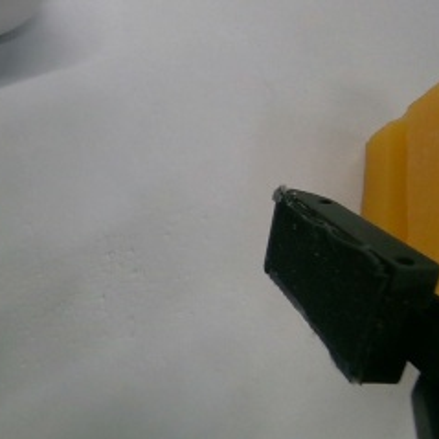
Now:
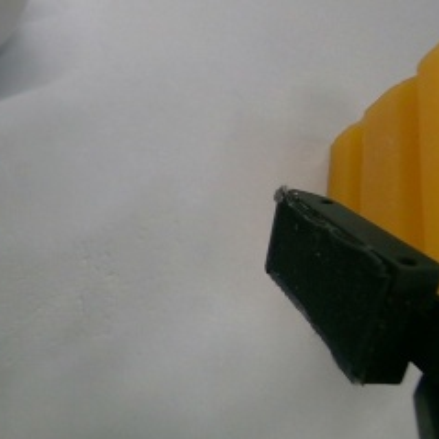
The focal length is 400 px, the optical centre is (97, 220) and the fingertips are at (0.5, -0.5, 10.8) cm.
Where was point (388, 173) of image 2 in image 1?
out of view
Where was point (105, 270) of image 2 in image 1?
[130, 267]
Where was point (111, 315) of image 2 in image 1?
[135, 315]
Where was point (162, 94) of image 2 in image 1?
[189, 82]
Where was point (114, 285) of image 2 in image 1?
[140, 283]
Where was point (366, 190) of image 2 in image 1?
[413, 189]
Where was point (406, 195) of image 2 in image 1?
out of view
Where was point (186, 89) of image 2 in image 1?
[214, 78]
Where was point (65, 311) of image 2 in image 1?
[85, 310]
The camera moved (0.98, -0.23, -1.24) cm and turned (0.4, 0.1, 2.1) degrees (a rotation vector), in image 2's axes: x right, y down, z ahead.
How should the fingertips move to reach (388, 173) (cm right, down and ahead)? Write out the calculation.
Same point in image 1: out of view, so can't triangulate
Depth by eye ≈ 15.7 cm
Right of the camera ≈ 11.6 cm
Down from the camera ≈ -1.9 cm
Offset = (right, down, depth) - fingertips = (11.6, -1.9, 15.7) - (0.5, -0.5, 10.8) = (11.1, -1.4, 4.9) cm
Between the fingers? no
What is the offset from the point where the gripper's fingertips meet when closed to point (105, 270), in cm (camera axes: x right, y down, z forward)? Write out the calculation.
Same point in image 1: (130, 267)
Lens distortion: small
Corrected for the turn = (130, 267) rotated by (-0.4, -0.1, -2.1) degrees = (131, 269)
Parallax in x = 131 - 105 = 26 px
Pixels from centre = 131 - 97 = 34 px
Depth = (focal length × move right - pixels from centre × move ahead) / parallax = (400 × 0.98 - 34 × (-1.24)) / 26 = (392 - (-42.16)) / 26 = 434.16 / 26 = 16.7 cm
Right of the camera = (x - centre x) × depth / focal length = (105 - 97) × 16.7 / 400 = 0.3 cm
Down from the camera = (y - centre y) × depth / focal length = (270 - 220) × 16.7 / 400 = 2.1 cm
Offset = (right, down, depth) - fingertips = (0.3, 2.1, 16.7) - (0.5, -0.5, 10.8) = (-0.2, 2.6, 5.9) cm
Between the fingers? no
